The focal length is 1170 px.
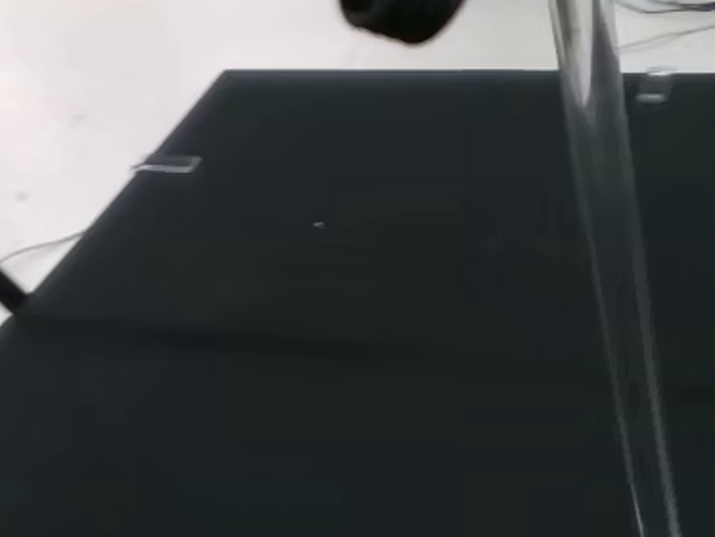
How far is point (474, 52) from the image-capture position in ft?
8.86

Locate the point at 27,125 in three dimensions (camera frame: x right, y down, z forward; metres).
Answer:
(-0.751, -0.325, 2.691)

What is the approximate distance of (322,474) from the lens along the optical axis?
1.864ft

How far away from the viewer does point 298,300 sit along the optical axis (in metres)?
0.69

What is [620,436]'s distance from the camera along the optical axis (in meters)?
0.56

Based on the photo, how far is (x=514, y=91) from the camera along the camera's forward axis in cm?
86.2

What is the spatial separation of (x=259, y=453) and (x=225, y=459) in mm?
18

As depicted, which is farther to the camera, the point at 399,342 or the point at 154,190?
the point at 154,190

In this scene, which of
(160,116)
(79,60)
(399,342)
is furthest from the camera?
(79,60)

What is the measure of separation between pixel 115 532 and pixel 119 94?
2.30 metres

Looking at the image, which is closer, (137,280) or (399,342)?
(399,342)

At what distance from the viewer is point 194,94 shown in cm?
268.8

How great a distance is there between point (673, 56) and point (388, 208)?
2.01 metres

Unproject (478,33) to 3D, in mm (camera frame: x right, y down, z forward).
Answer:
(282, -548, 2778)

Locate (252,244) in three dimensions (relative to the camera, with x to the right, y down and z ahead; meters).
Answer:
(-0.067, -0.015, 0.746)

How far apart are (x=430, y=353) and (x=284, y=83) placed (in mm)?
364

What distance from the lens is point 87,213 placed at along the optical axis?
2.34m

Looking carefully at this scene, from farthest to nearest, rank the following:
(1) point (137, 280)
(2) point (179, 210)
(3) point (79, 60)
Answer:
1. (3) point (79, 60)
2. (2) point (179, 210)
3. (1) point (137, 280)

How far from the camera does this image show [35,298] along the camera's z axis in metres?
0.73

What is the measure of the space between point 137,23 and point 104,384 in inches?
100.17

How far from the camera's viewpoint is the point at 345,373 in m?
0.63

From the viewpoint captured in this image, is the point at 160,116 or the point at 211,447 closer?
the point at 211,447

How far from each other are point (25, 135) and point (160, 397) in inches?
84.49
